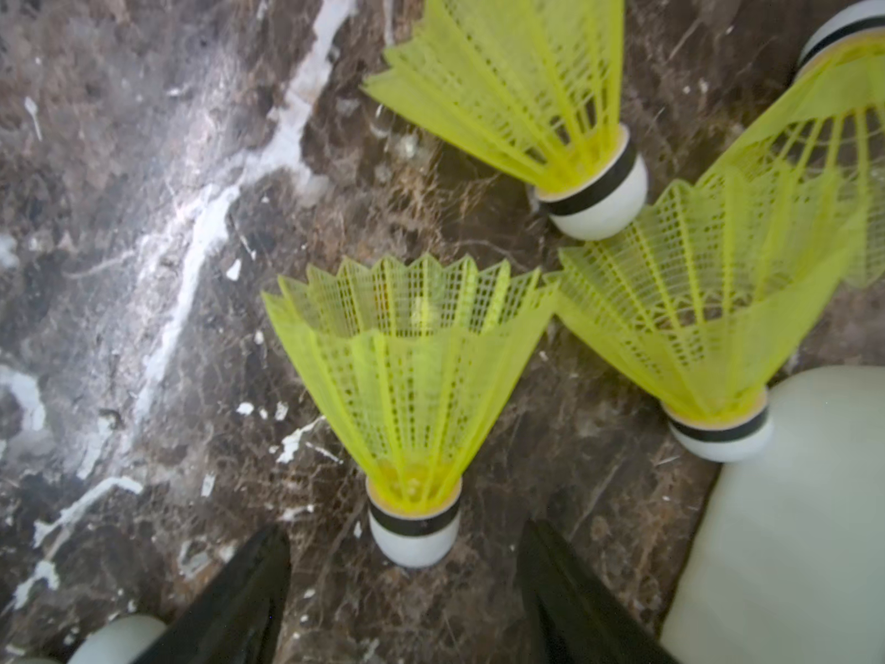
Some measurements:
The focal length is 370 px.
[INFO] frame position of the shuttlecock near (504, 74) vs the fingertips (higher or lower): higher
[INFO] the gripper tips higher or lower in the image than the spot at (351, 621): higher
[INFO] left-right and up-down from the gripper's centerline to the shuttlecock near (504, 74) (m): 0.019 right / 0.097 up
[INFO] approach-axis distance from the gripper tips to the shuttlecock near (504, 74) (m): 0.027
